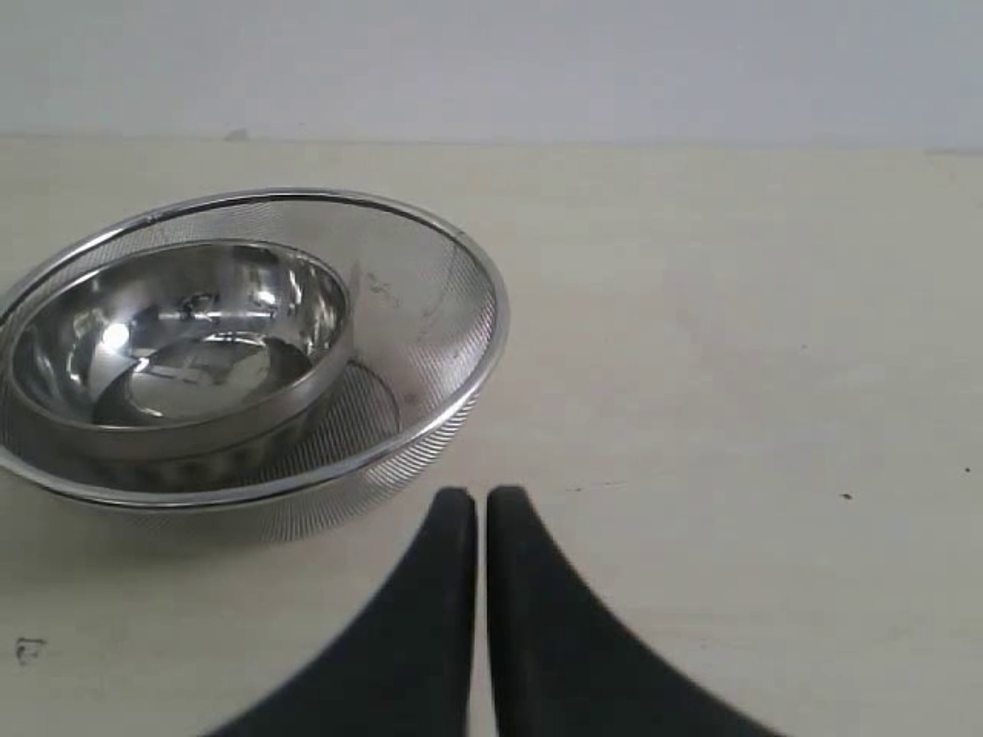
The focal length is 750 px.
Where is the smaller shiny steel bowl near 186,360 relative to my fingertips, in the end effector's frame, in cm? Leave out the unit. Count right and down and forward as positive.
(-12.7, 5.0, 20.2)
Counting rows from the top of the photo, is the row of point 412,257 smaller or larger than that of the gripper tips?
smaller
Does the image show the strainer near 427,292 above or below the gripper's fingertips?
above
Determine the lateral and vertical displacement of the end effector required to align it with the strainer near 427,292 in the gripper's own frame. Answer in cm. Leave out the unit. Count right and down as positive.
(-2.7, 3.3)
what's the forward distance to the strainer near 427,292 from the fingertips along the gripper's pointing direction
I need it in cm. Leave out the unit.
24.4
